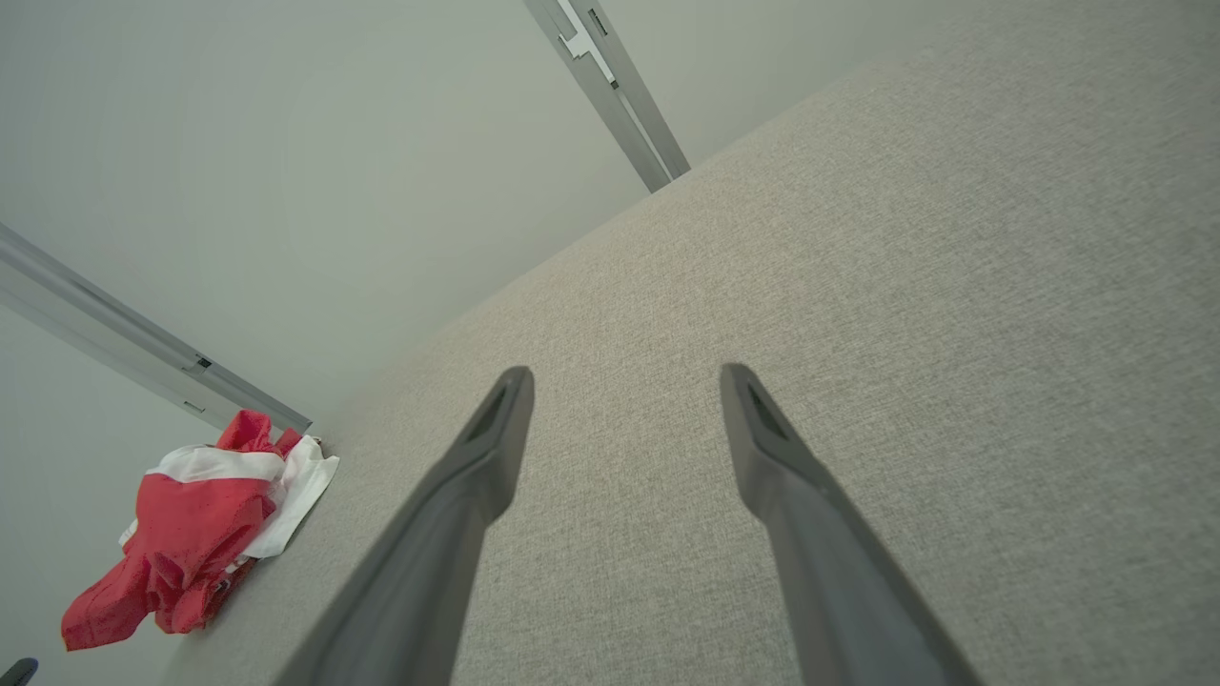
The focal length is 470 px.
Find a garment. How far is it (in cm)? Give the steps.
Position in the image: (192, 534)
Edges: (135, 514), (228, 569)
Size in the image = sqrt((228 - 135)^2 + (569 - 514)^2) = 108 px
Physical size: about 8.8 cm
Depth = focal length * physical size / size in the image = 470 * 8.8 / 108 = 38.3 cm
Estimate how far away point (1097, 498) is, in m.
0.13
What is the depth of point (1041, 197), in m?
0.20
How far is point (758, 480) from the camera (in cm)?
8.3
